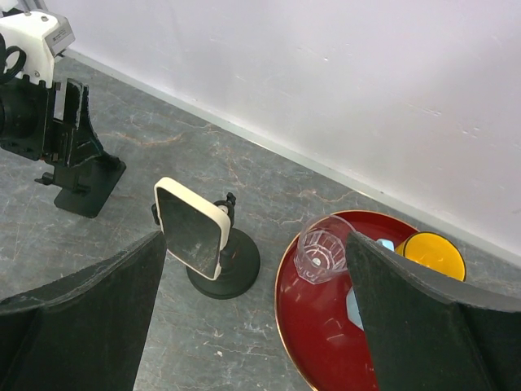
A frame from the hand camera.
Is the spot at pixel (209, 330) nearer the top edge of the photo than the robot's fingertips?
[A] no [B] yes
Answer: A
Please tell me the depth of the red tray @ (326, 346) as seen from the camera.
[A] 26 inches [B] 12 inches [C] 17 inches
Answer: C
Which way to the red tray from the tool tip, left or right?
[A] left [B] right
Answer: B
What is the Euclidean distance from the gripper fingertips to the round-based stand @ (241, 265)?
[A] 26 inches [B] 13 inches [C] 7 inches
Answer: B
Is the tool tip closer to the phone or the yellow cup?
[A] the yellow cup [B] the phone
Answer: B
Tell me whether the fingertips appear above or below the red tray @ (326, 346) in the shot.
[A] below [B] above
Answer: B
